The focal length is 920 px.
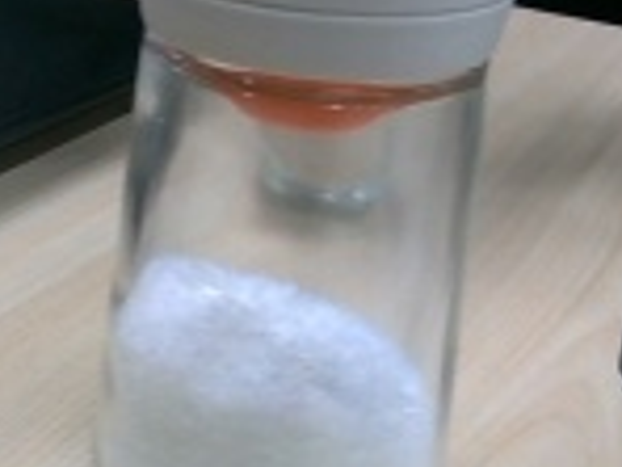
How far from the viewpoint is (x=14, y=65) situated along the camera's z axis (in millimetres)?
368

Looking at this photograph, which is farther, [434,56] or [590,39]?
[590,39]

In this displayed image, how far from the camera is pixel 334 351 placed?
0.460 ft

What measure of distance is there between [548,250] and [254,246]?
19.2 centimetres

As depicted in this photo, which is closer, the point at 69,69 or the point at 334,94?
the point at 334,94

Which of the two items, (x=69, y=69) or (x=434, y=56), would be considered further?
(x=69, y=69)

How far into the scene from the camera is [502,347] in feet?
0.850

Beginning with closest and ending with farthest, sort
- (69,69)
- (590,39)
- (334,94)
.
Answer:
1. (334,94)
2. (69,69)
3. (590,39)

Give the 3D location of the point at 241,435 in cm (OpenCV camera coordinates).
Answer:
(-1.1, 3.1, 14.6)

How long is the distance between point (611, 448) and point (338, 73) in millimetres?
142

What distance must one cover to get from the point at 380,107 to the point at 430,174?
14 millimetres

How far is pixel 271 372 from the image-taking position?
0.462ft

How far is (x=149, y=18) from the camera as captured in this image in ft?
0.416

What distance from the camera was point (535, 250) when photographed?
30.8 cm

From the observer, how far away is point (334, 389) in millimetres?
143

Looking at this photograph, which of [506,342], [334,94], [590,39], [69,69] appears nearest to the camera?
[334,94]

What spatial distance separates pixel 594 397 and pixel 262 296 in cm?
13.4

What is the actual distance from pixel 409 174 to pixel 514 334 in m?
0.143

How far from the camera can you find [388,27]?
4.66 inches

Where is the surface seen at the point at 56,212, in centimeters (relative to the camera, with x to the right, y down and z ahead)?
(-8.3, -0.6, 29.1)

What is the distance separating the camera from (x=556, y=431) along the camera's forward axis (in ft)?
0.763

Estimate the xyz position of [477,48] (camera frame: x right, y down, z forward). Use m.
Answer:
(0.022, -0.025, 0.128)
